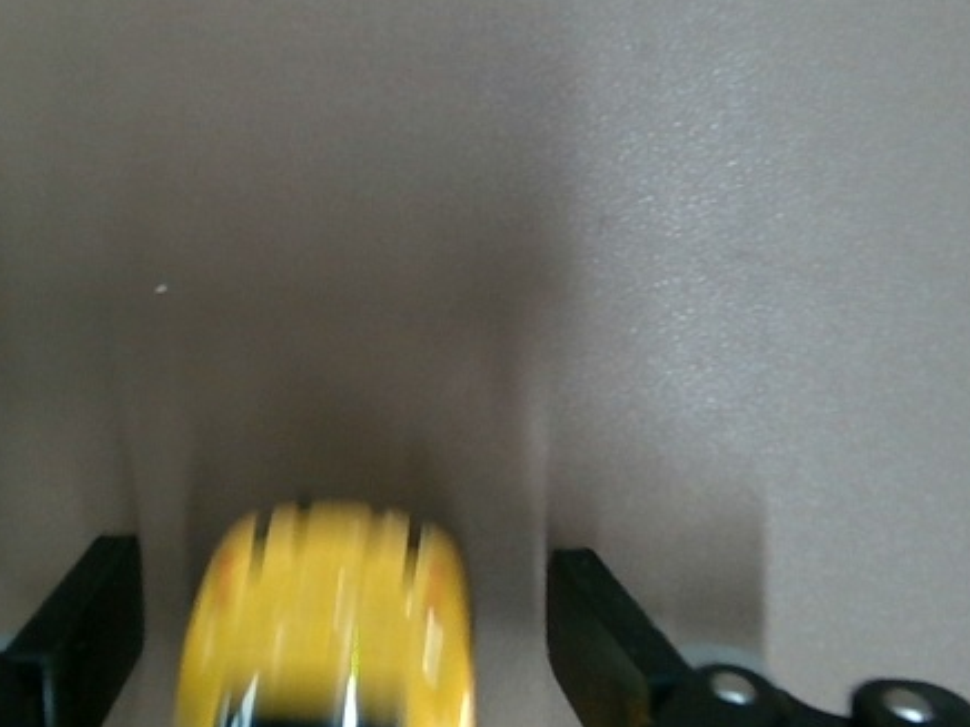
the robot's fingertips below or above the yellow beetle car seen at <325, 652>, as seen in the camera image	above
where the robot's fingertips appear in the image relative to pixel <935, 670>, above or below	above
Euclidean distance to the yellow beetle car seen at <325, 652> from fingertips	4.9 cm
